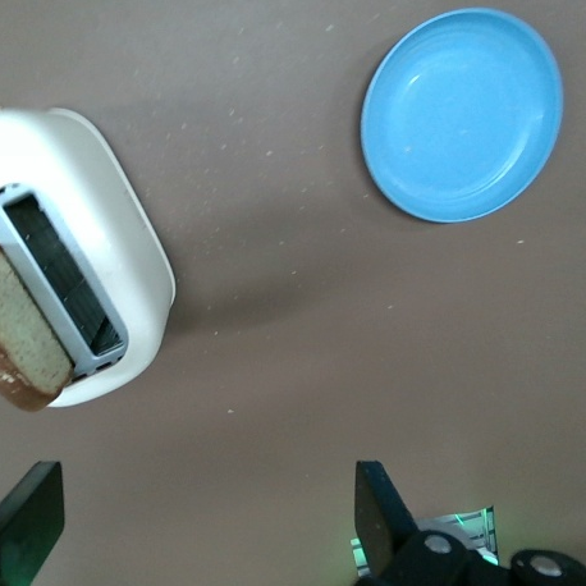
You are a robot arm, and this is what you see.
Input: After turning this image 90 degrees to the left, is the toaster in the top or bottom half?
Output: bottom
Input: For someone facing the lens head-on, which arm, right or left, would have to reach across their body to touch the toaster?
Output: left
